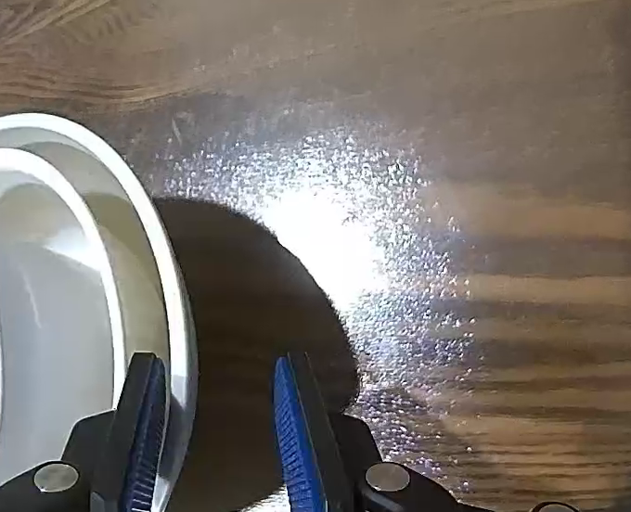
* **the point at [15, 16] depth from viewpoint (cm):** 24.7
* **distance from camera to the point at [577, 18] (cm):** 15.2
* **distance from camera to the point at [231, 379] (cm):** 16.9
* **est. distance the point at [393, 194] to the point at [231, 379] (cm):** 7.3
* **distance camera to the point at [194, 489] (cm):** 16.5
